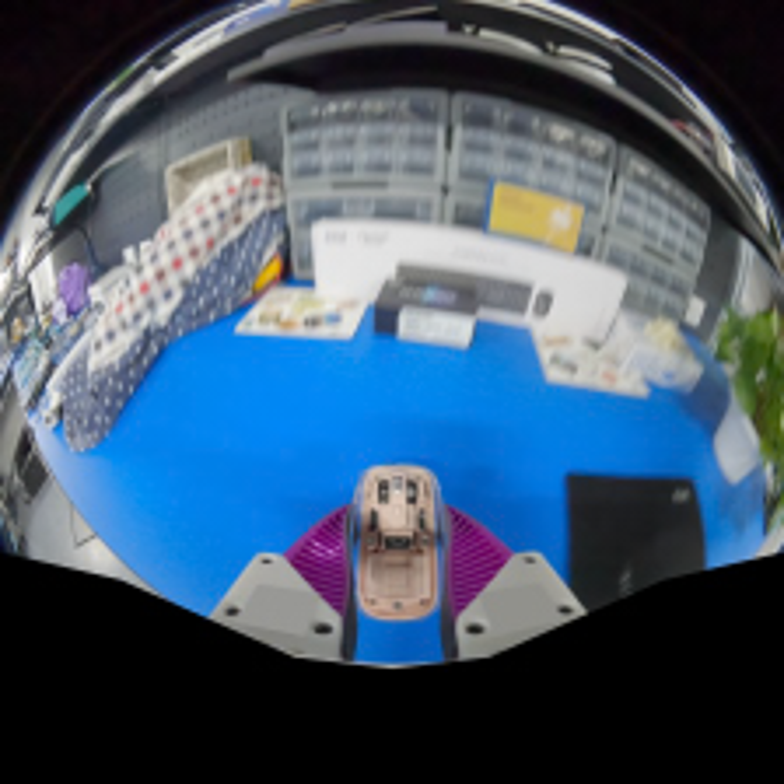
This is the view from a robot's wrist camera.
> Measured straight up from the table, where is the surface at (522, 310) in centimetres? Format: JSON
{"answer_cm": 2.9}
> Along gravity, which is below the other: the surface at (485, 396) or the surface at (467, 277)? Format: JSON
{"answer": "surface at (485, 396)"}
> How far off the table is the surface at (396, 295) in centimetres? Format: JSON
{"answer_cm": 5.4}
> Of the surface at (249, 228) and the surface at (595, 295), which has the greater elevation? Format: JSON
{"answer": "surface at (249, 228)"}
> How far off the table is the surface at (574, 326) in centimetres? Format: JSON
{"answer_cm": 2.1}
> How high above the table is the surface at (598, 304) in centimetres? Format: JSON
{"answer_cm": 7.4}
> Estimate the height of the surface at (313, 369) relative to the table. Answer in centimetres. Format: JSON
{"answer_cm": 0.0}
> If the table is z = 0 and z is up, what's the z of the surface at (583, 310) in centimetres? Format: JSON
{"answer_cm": 5.4}
